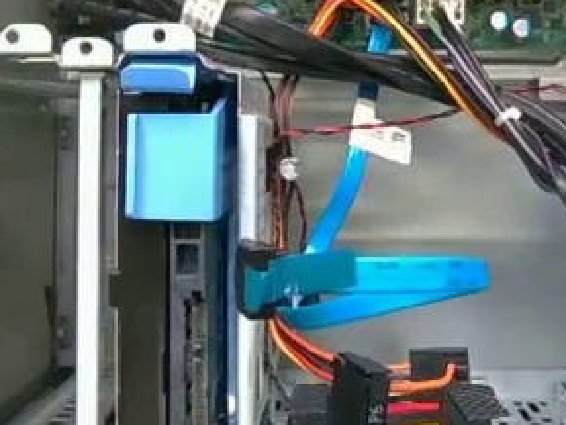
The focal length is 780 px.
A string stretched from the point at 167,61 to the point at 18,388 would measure 17 cm.
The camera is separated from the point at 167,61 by 19 cm.
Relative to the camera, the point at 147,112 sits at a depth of 19 cm.
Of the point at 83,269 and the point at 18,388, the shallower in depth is the point at 83,269.
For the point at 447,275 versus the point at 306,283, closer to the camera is the point at 306,283.
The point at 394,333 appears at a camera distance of 35 cm.
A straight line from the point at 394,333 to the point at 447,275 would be 13 cm long.
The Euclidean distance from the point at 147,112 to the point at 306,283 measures 7 cm.
